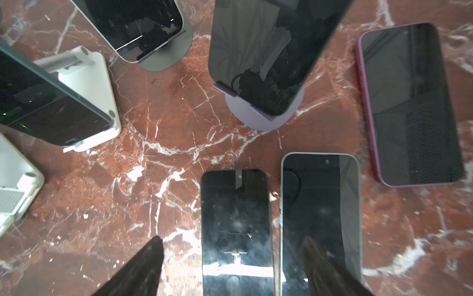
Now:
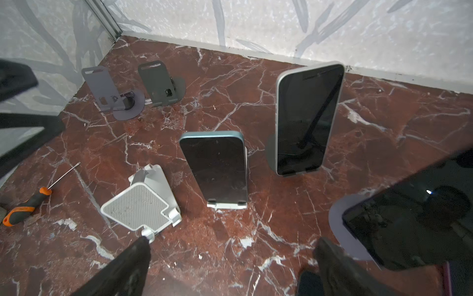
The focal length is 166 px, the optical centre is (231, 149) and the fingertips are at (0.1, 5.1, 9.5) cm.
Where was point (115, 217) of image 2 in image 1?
out of view
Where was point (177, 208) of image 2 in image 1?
[31, 174]
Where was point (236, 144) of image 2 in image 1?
out of view
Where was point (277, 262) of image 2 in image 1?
[176, 179]
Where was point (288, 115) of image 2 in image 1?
out of view
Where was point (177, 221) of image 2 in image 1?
[36, 190]
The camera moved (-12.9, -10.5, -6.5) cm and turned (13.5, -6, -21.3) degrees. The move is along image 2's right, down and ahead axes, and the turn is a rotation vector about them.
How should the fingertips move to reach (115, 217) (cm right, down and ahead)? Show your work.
Match in image 1: out of view, so can't triangulate
Depth ≈ 23.2 cm
Right of the camera ≈ -16.2 cm
Down from the camera ≈ 8.9 cm
From the fingertips = (right, down, depth) - fingertips = (-16.2, 8.9, 23.2) - (0.1, 5.1, 9.5) = (-16.3, 3.8, 13.7) cm
Between the fingers? no
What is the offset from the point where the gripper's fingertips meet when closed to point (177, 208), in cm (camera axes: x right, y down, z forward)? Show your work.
Match in image 1: (31, 174)
Lens distortion: small
Corrected for the turn = (31, 174) rotated by (-13.5, 6, 21.3) degrees = (64, 144)
Parallax in x = 64 - 177 = -113 px
Pixels from centre = 64 - 231 = -167 px
Depth = (focal length · move right - pixels from centre · move ahead) / parallax = (166 · (-12.9) - (-167) · (-6.5)) / (-113) = (-2141.4 - 1085.5) / (-113) = -3226.9 / (-113) = 28.6 cm
Right of the camera ≈ -9.3 cm
Down from the camera ≈ 9.5 cm
From the fingertips = (right, down, depth) - fingertips = (-9.3, 9.5, 28.6) - (0.1, 5.1, 9.5) = (-9.4, 4.4, 19.1) cm
Between the fingers? no
